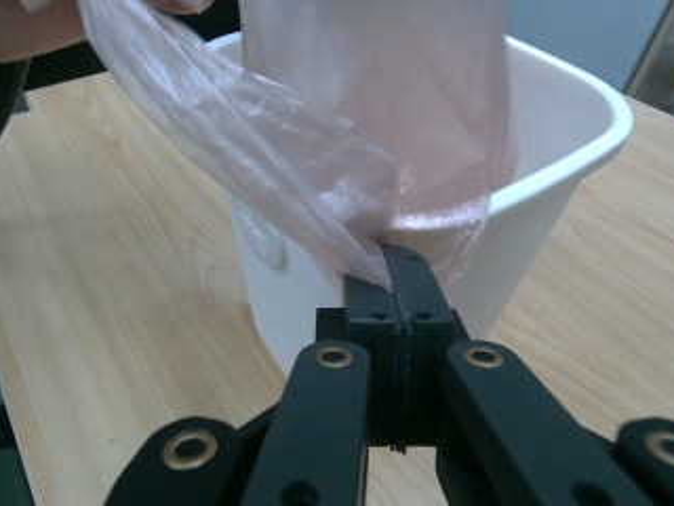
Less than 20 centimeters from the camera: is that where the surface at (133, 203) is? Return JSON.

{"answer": false}

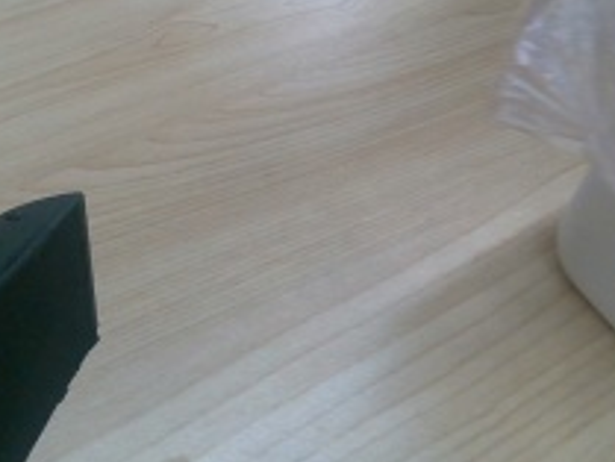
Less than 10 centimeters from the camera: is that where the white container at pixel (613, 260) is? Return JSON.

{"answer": false}

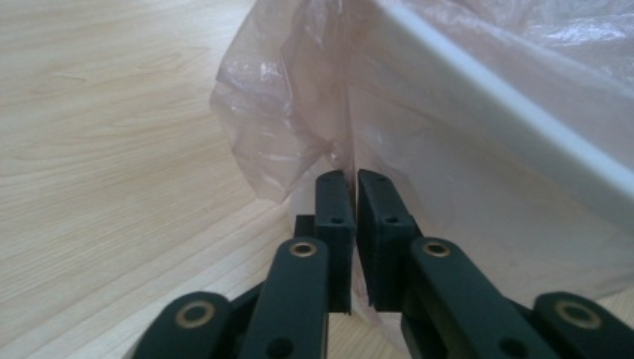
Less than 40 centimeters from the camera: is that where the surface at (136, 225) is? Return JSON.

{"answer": true}

